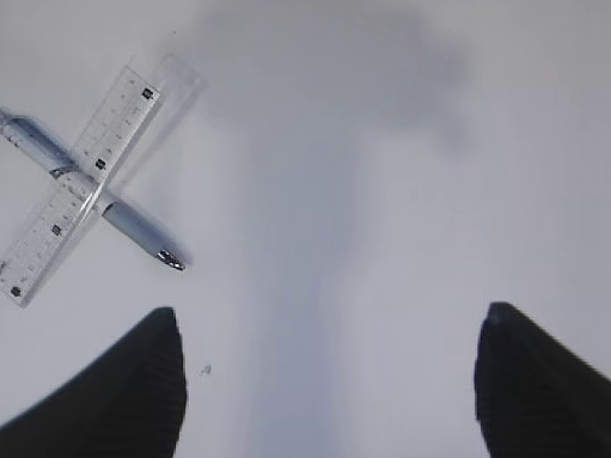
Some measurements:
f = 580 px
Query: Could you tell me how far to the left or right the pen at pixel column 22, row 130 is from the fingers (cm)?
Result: 17.3 centimetres to the left
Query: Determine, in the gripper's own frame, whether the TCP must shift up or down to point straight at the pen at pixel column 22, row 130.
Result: down
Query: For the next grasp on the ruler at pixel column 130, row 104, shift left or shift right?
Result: left
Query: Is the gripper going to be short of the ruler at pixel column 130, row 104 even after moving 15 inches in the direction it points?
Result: no
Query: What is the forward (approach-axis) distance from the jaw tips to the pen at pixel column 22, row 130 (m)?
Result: 0.236 metres
